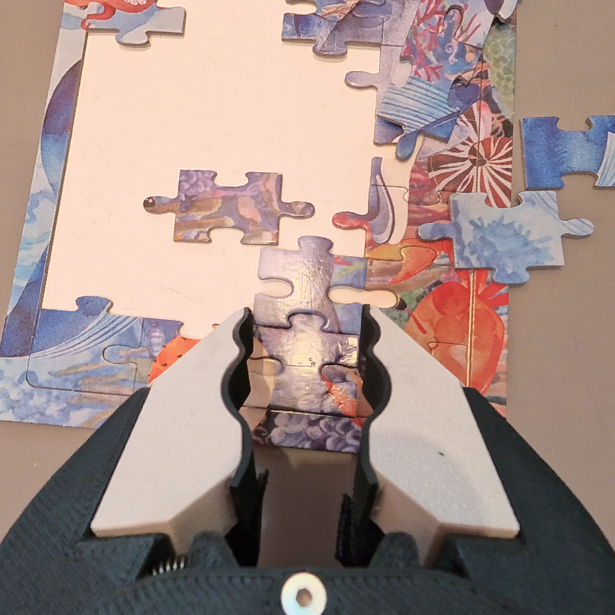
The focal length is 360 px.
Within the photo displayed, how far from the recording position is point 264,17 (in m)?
0.19

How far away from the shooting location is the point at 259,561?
0.13 m

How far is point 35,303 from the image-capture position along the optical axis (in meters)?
0.16

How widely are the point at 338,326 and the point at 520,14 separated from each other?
17.4 centimetres

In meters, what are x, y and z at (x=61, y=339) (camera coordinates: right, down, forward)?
(-0.107, 0.015, 0.156)

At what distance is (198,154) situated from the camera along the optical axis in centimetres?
17.6

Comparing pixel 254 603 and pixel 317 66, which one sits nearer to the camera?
pixel 254 603

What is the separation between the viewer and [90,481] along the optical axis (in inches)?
2.58

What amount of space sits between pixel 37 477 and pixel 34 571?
4.70 inches

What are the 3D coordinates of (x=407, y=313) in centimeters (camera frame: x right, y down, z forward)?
(4.3, 0.4, 15.6)

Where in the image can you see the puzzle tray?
(31, 207)

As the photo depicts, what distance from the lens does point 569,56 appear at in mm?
184

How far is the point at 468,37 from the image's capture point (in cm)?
18.3

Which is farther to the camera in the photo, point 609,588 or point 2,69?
point 2,69

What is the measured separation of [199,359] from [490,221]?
5.37 inches

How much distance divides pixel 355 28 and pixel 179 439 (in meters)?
0.20

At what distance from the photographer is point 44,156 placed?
0.18 m
